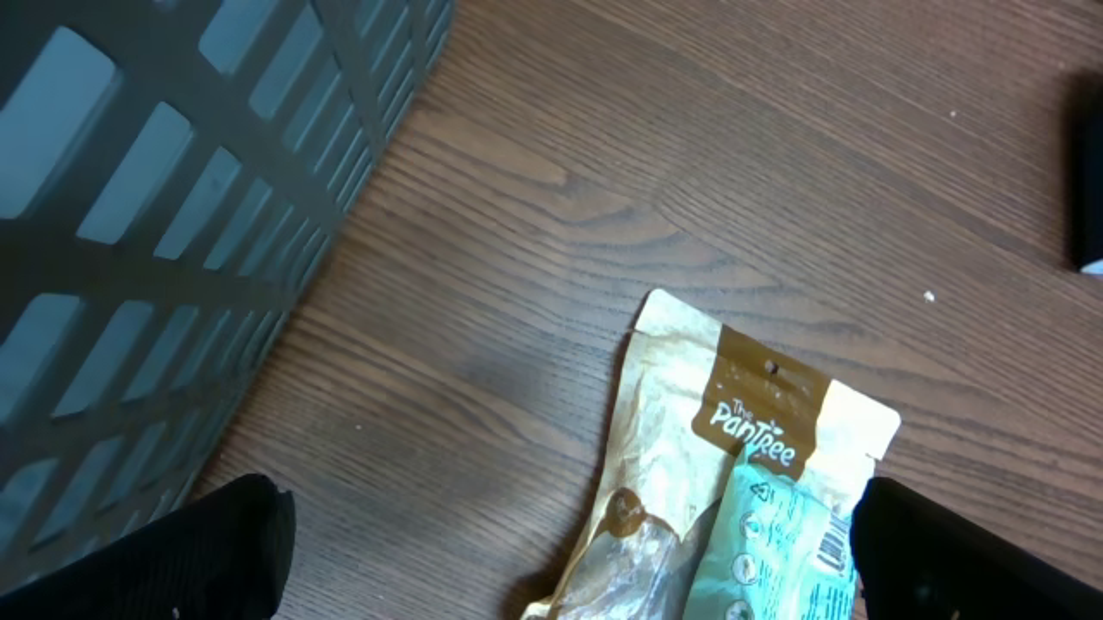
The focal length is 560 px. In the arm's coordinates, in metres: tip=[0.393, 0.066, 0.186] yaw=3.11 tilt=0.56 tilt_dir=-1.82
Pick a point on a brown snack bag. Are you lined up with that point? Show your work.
Brown snack bag: at (717, 395)
Where the gripper would land: (501, 410)
Error right in the picture ~ 0.107 m
Error up in the picture ~ 0.009 m
Picture right, in the arm's axes = (cos(yaw), sin(yaw)) = (cos(3.11), sin(3.11)) = (-1.000, 0.032)
Picture up, in the arm's axes = (-sin(yaw), cos(yaw)) = (-0.032, -1.000)
Move = error right * picture right + error up * picture up = 0.107 * (-1.000, 0.032) + 0.009 * (-0.032, -1.000) = (-0.107, -0.006) m
Target = tip + move = (0.393, 0.066) + (-0.107, -0.006) = (0.286, 0.060) m
Distance to move = sqrt((-0.107)**2 + (-0.006)**2) = 0.107 m
Lined up (within 0.02 m)? 0.107 >= 0.02, so no
